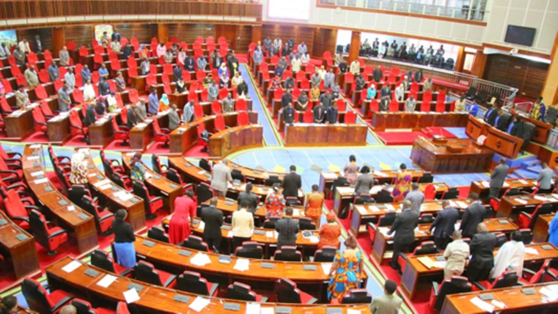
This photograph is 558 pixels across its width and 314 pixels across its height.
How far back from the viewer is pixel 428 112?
16.8 meters

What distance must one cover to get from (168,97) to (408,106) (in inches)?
358

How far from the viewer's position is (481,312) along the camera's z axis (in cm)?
591

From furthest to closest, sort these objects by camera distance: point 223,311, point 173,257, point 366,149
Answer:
point 366,149 → point 173,257 → point 223,311

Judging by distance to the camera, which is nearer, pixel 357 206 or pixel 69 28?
pixel 357 206

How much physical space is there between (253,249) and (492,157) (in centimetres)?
1013

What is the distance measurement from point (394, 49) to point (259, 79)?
9.70 m

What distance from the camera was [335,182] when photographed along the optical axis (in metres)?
10.4

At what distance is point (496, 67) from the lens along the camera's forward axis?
21.7m

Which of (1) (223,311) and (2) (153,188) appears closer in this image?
(1) (223,311)

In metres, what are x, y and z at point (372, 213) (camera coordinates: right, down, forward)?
(1.93, 1.17, 8.81)

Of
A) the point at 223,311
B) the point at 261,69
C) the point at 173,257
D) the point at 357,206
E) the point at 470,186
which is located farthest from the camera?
the point at 261,69

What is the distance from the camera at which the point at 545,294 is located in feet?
21.1

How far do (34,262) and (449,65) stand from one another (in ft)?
73.5

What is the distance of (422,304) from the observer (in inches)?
282

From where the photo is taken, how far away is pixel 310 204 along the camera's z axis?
8.39 meters

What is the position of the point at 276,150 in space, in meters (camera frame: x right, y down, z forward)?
(-0.07, -0.22, 13.93)

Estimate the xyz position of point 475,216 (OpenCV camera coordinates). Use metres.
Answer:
(3.71, 1.12, 8.04)

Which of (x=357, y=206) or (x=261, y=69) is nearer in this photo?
(x=357, y=206)

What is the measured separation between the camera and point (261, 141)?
46.1ft

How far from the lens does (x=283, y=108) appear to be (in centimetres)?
1481

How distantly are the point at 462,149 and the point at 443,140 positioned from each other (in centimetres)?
68

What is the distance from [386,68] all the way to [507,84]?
629 centimetres
